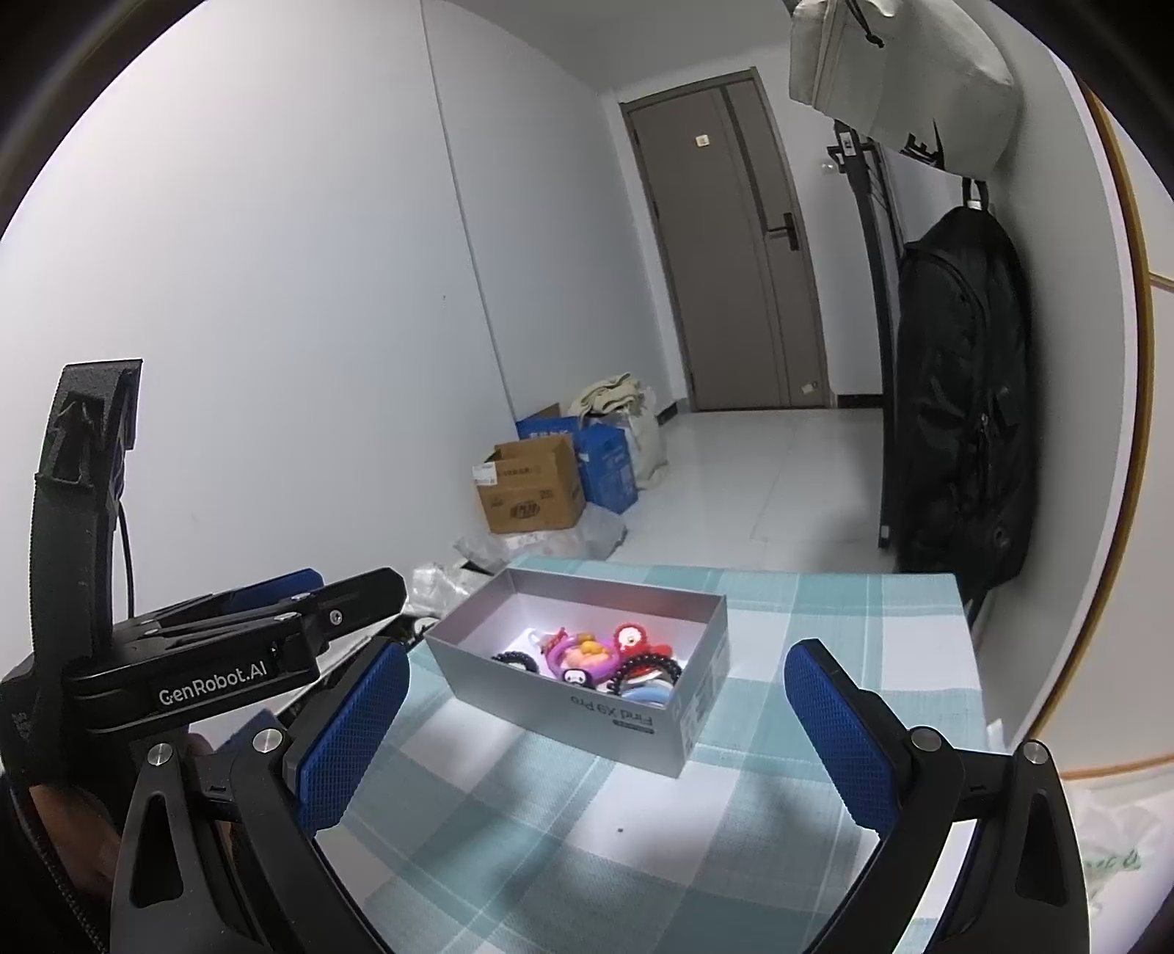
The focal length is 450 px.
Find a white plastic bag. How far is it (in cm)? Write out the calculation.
Position in the image: (596, 534)
Edge pixels: (456, 549), (625, 527)
Span in the image = sqrt((625 - 456)^2 + (549 - 527)^2) = 170 px
True span: about 50.0 cm
Distance from the camera = focal length * true span / span in the image = 450 * 50.0 / 170 = 132.4 cm
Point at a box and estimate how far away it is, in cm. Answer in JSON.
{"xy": [646, 737], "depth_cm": 21.0}
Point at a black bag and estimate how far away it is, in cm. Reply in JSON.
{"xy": [963, 461], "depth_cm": 34.4}
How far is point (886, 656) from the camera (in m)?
0.249
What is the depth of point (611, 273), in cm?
199.1
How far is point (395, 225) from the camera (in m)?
0.983
